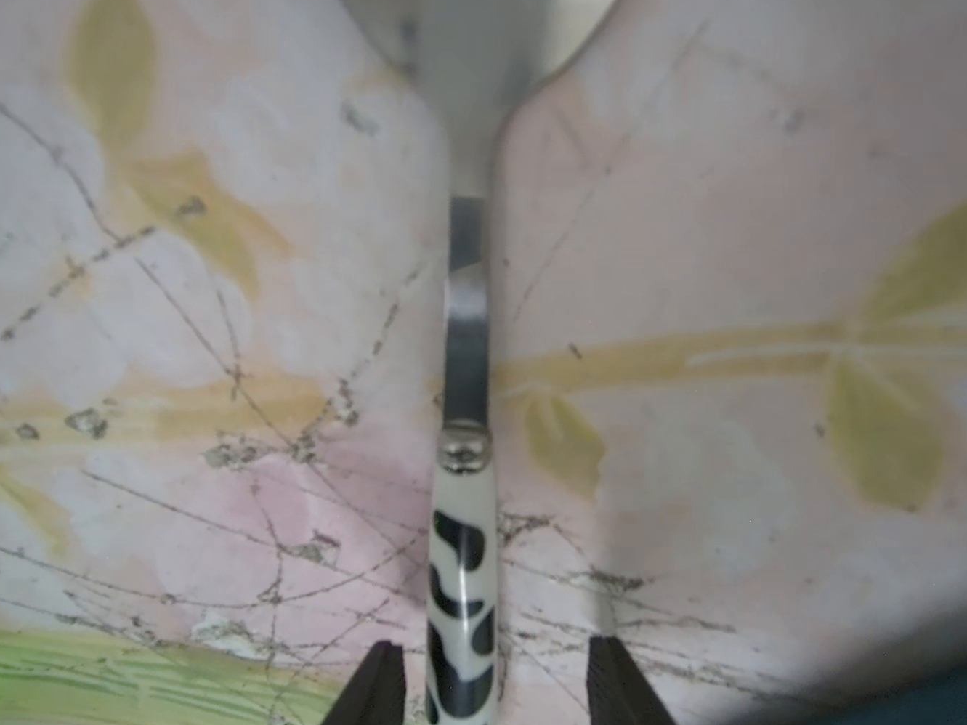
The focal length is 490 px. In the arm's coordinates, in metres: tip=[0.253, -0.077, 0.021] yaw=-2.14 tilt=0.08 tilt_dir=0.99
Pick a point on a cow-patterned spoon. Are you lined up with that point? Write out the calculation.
Cow-patterned spoon: at (463, 571)
Where the gripper would land: (497, 668)
Gap right in the picture ≈ -0.006 m
Gap up in the picture ≈ 0.027 m
Picture right, in the arm's axes = (cos(yaw), sin(yaw)) = (cos(-2.14), sin(-2.14)) = (-0.539, -0.842)
Picture up, in the arm's axes = (-sin(yaw), cos(yaw)) = (0.842, -0.539)
Move = gap right × picture right + gap up × picture up = -0.006 × (-0.539, -0.842) + 0.027 × (0.842, -0.539) = (0.026, -0.010) m
New position = tip + move = (0.253, -0.077) + (0.026, -0.010) = (0.279, -0.087) m
Distance to move = √(0.026² + (-0.010)²) = 0.028 m
Lined up (within 0.02 m)? 0.028 ≥ 0.02, so no
